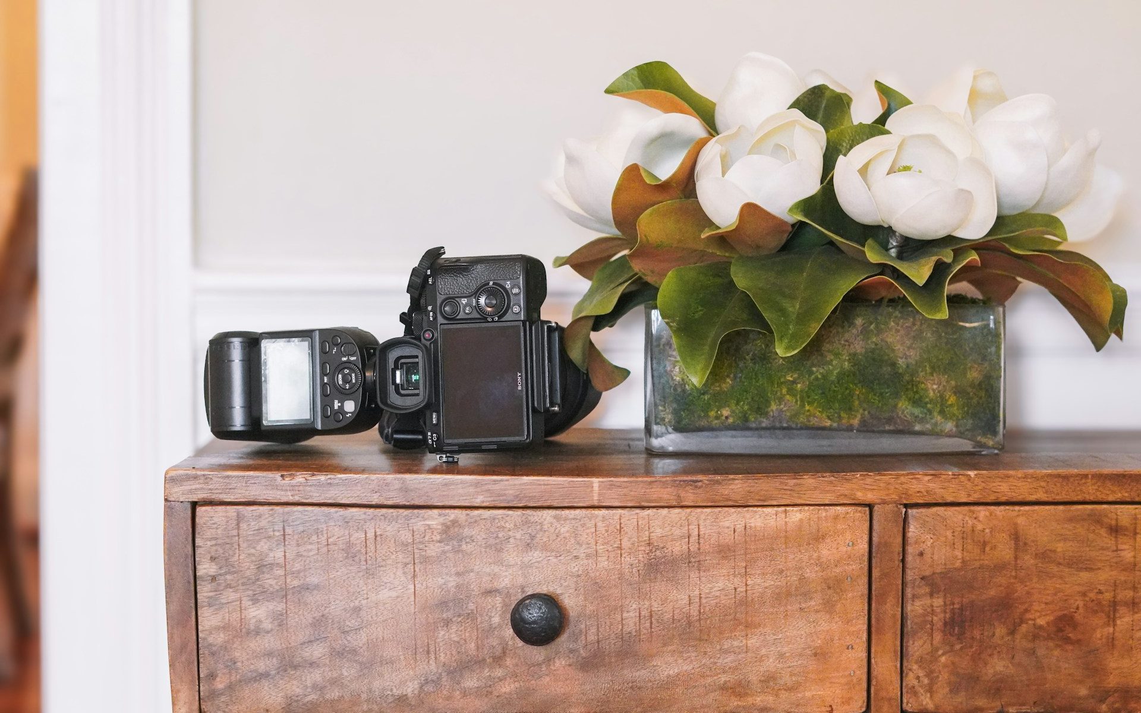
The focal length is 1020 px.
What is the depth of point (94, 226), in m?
0.908
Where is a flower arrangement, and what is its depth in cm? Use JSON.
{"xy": [823, 208], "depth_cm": 64.7}
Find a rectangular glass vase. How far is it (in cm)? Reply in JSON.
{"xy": [838, 387], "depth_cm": 67.1}
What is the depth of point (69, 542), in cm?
92.0
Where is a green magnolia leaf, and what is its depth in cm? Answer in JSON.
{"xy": [798, 290], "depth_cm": 61.9}
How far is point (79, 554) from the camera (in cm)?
92.1
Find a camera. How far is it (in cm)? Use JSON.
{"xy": [413, 374], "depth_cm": 67.9}
